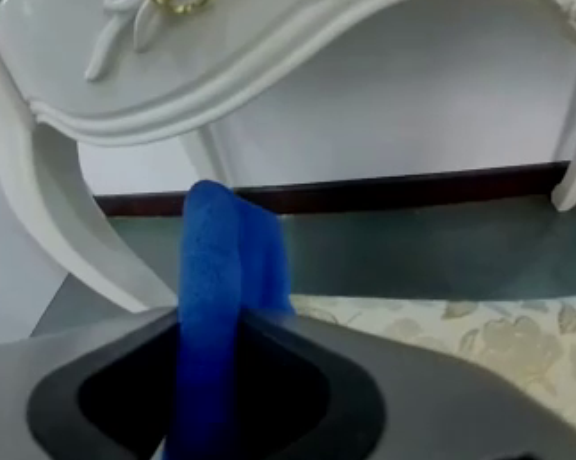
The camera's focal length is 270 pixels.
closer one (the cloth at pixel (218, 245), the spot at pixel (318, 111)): the cloth at pixel (218, 245)
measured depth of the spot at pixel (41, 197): 16.0 cm
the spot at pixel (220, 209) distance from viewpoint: 11.5 cm
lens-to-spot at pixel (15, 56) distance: 7.7 cm
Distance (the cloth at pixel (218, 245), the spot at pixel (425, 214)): 71.6 cm
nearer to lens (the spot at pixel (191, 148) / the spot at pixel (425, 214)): the spot at pixel (191, 148)
